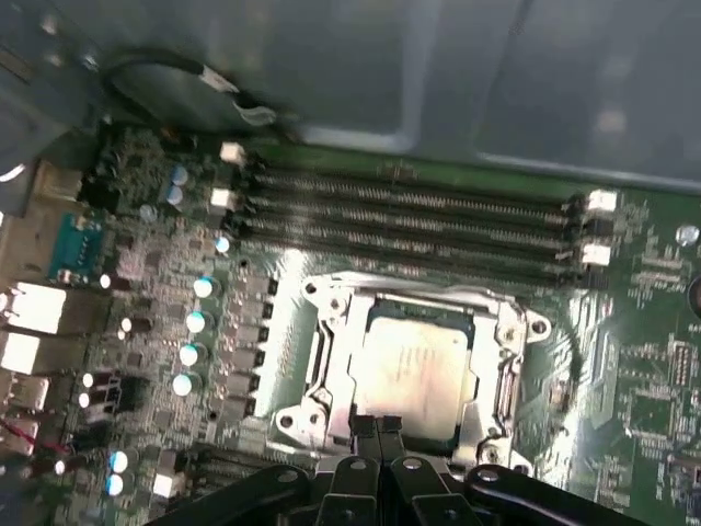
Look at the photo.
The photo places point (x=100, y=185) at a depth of 190mm.
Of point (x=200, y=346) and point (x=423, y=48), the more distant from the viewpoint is point (x=200, y=346).
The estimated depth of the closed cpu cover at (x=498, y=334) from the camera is 169mm.
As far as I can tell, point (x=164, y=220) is 198mm from the camera.
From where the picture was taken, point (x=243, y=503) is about 92mm away.
